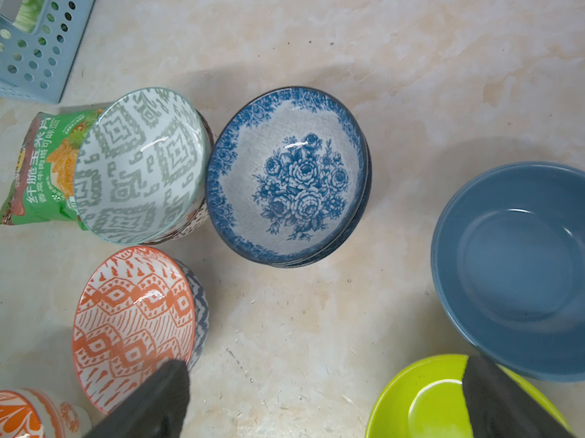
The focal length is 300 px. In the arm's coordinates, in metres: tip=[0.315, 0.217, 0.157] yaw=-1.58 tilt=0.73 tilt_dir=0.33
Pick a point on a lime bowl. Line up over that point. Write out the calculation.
Lime bowl: pixel (420, 408)
Spot straight below the gripper: (377, 302)
Offset right in the image ≈ 0.029 m
Offset up in the image ≈ -0.062 m
Image right, in the arm's axes = (cos(yaw), sin(yaw)) = (cos(-1.58), sin(-1.58)) = (-0.009, -1.000)
Image up, in the arm's axes = (-sin(yaw), cos(yaw)) = (1.000, -0.009)
Move = offset right * image right + offset up * image up = 0.029 * (-0.009, -1.000) + (-0.062) * (1.000, -0.009) = (-0.062, -0.028) m
New position = tip + move = (0.315, 0.217) + (-0.062, -0.028) = (0.253, 0.189) m
Distance to move = sqrt((-0.062)^2 + (-0.028)^2) = 0.068 m
Lined up to begin with (within 0.02 m)? 0.068 >= 0.02, so no
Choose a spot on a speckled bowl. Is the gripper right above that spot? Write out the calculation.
Speckled bowl: pixel (192, 224)
Spot straight below the gripper: (377, 302)
Offset right in the image ≈ -0.128 m
Offset up in the image ≈ 0.053 m
Image right, in the arm's axes = (cos(yaw), sin(yaw)) = (cos(-1.58), sin(-1.58)) = (-0.009, -1.000)
Image up, in the arm's axes = (-sin(yaw), cos(yaw)) = (1.000, -0.009)
Move = offset right * image right + offset up * image up = -0.128 * (-0.009, -1.000) + 0.053 * (1.000, -0.009) = (0.054, 0.128) m
New position = tip + move = (0.315, 0.217) + (0.054, 0.128) = (0.369, 0.345) m
Distance to move = sqrt(0.054^2 + 0.128^2) = 0.139 m
Lined up (within 0.02 m)? 0.139 >= 0.02, so no
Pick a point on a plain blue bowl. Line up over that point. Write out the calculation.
Plain blue bowl: pixel (548, 270)
Spot straight below the gripper: (377, 302)
Offset right in the image ≈ 0.115 m
Offset up in the image ≈ 0.024 m
Image right, in the arm's axes = (cos(yaw), sin(yaw)) = (cos(-1.58), sin(-1.58)) = (-0.009, -1.000)
Image up, in the arm's axes = (-sin(yaw), cos(yaw)) = (1.000, -0.009)
Move = offset right * image right + offset up * image up = 0.115 * (-0.009, -1.000) + 0.024 * (1.000, -0.009) = (0.023, -0.115) m
New position = tip + move = (0.315, 0.217) + (0.023, -0.115) = (0.338, 0.102) m
Distance to move = sqrt(0.023^2 + (-0.115)^2) = 0.117 m
Lined up to begin with (within 0.02 m)? 0.117 >= 0.02, so no
